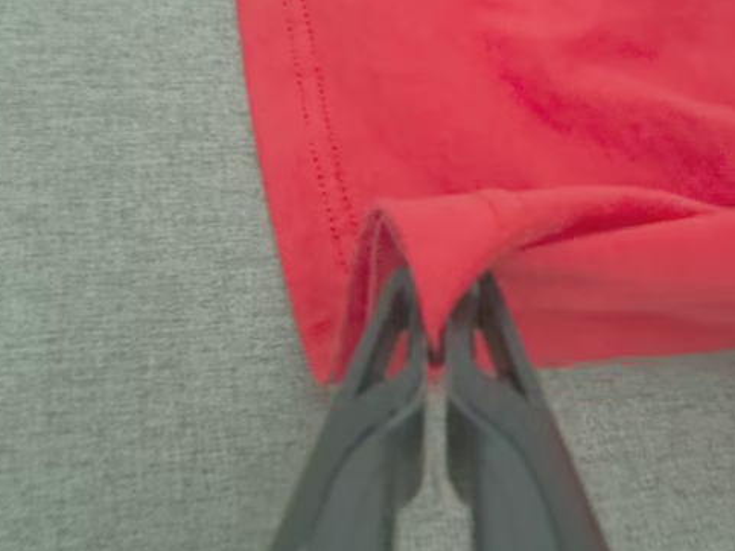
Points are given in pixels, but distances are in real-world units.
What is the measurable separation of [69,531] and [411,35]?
0.413 ft

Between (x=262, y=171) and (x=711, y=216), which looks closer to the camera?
(x=711, y=216)

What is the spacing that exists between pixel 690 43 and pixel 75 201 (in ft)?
0.525

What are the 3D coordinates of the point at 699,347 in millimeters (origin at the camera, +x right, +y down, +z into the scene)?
(74, 16, 163)

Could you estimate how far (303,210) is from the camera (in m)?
0.162

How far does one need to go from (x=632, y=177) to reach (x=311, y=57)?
0.273 feet

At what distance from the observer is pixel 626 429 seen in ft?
0.514

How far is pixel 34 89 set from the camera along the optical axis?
0.557ft

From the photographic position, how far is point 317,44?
176mm

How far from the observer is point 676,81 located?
0.615 feet

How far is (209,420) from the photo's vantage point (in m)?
0.148

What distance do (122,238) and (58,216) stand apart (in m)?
0.014

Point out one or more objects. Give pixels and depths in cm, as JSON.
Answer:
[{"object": "garment", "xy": [671, 31], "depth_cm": 19.1}]

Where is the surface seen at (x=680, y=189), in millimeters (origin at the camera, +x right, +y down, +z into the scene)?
(77, -21, 178)

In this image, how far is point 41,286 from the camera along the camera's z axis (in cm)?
15.3

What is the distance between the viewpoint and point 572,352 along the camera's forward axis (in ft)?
0.513

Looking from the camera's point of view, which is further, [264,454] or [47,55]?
[47,55]

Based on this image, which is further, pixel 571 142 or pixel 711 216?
pixel 571 142
